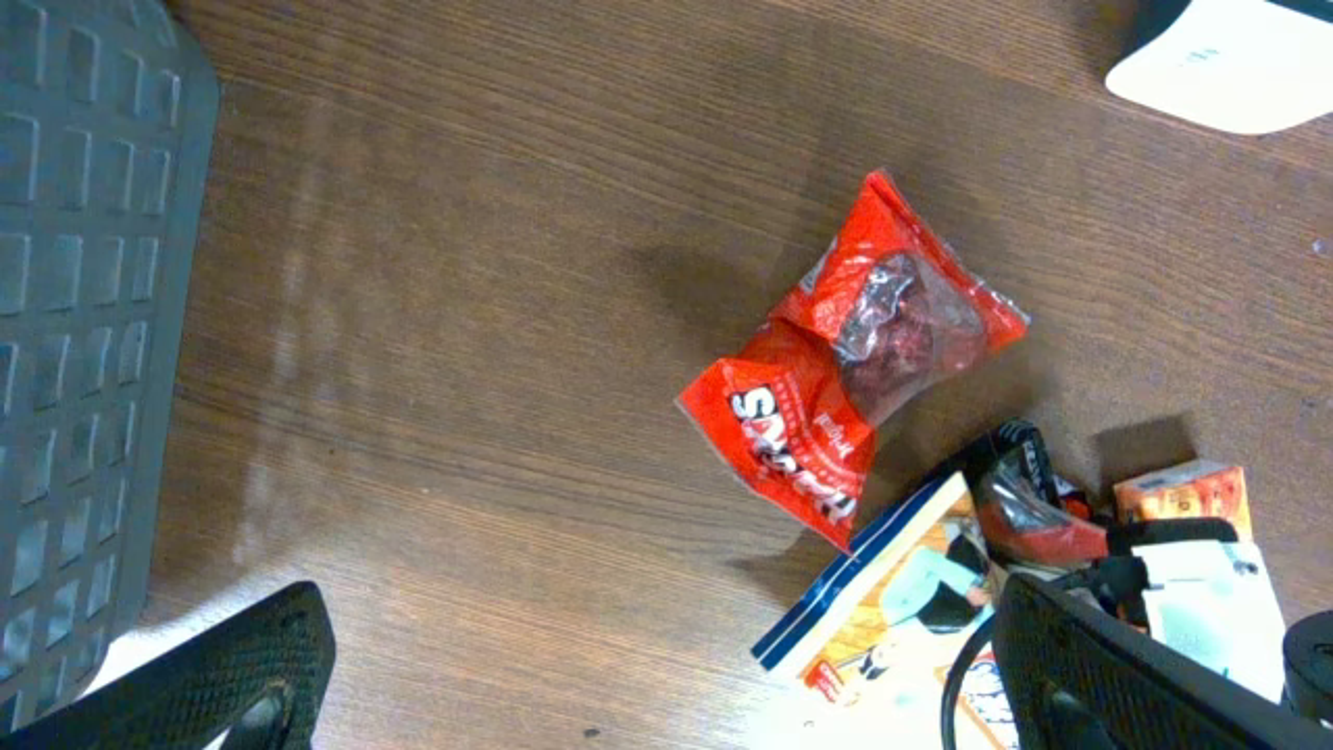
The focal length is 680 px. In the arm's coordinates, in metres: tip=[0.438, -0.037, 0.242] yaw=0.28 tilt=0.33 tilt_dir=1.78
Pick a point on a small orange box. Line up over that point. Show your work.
Small orange box: pixel (1192, 490)
Where the gripper would land: (655, 380)
Gap right in the image ≈ 0.264 m
Gap up in the image ≈ -0.050 m
Image right, in the arm's axes = (cos(yaw), sin(yaw)) = (cos(0.28), sin(0.28)) = (0.961, 0.276)
Image up, in the arm's axes = (-sin(yaw), cos(yaw)) = (-0.276, 0.961)
Move = gap right * image right + gap up * image up = 0.264 * (0.961, 0.276) + (-0.050) * (-0.276, 0.961) = (0.268, 0.025) m
Target = tip + move = (0.438, -0.037) + (0.268, 0.025) = (0.706, -0.012) m
Distance to move = sqrt(0.268^2 + 0.025^2) = 0.269 m
Lined up before the move (within 0.02 m)? 0.269 >= 0.02, so no
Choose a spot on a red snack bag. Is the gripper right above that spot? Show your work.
Red snack bag: pixel (890, 319)
Where the gripper would land: (655, 380)
Gap right in the image ≈ 0.107 m
Gap up in the image ≈ 0.033 m
Image right, in the arm's axes = (cos(yaw), sin(yaw)) = (cos(0.28), sin(0.28)) = (0.961, 0.276)
Image up, in the arm's axes = (-sin(yaw), cos(yaw)) = (-0.276, 0.961)
Move = gap right * image right + gap up * image up = 0.107 * (0.961, 0.276) + 0.033 * (-0.276, 0.961) = (0.094, 0.061) m
Target = tip + move = (0.438, -0.037) + (0.094, 0.061) = (0.532, 0.024) m
Distance to move = sqrt(0.094^2 + 0.061^2) = 0.112 m
Lined up (within 0.02 m)? 0.112 >= 0.02, so no
